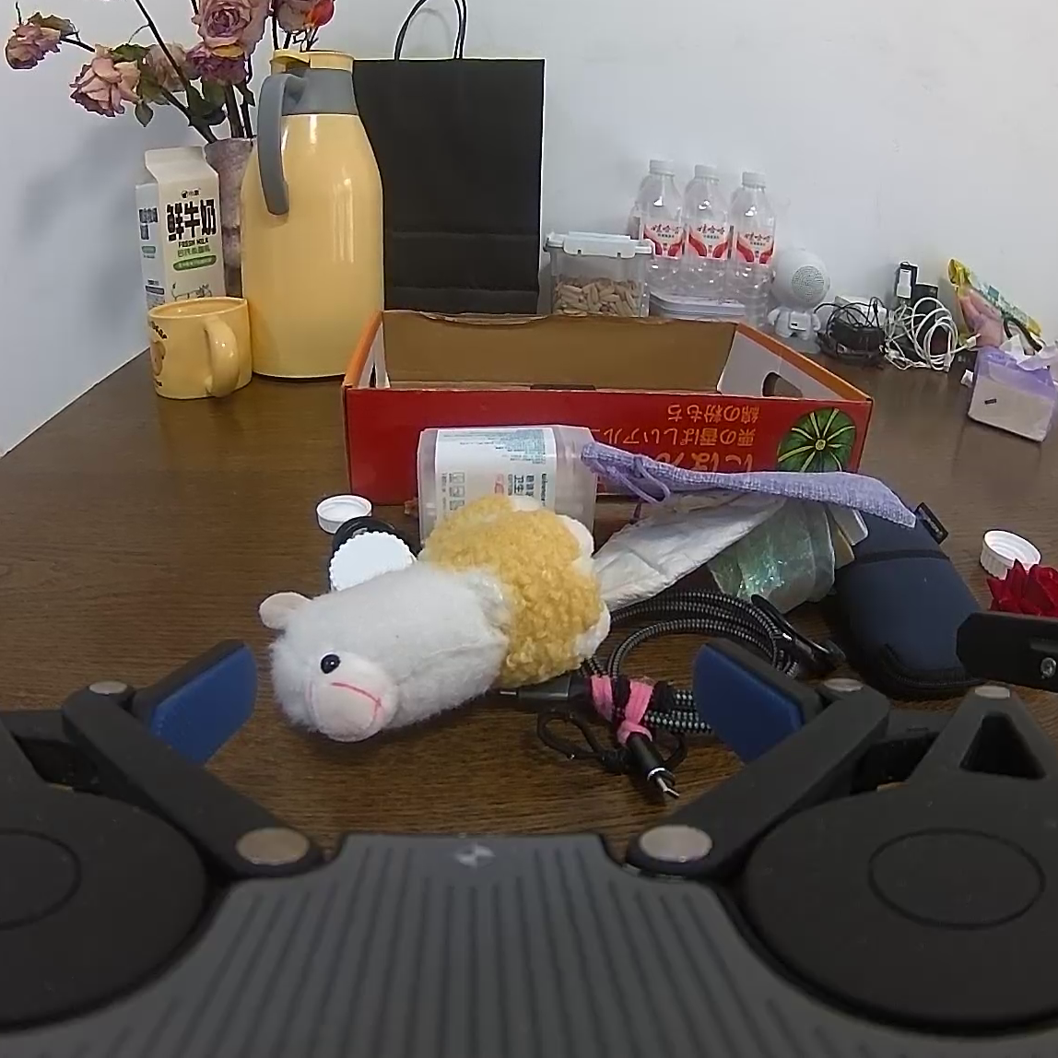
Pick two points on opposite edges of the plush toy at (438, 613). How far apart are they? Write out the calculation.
Actual size ≈ 11.5 cm
Endpoints: (272, 668), (591, 563)
Size in pixels = √((591 - 272)² + (668 - 563)²) = 336 px
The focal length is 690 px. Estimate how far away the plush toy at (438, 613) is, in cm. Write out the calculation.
Depth = focal length · actual size / size in pixels = 690 · 11.5 / 336 = 23.6 cm
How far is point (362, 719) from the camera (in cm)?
20.4
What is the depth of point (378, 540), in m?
0.303
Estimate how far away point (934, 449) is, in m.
0.524
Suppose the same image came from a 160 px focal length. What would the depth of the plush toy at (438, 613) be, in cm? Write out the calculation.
Depth = focal length · actual size / size in pixels = 160 · 11.5 / 336 = 5.5 cm
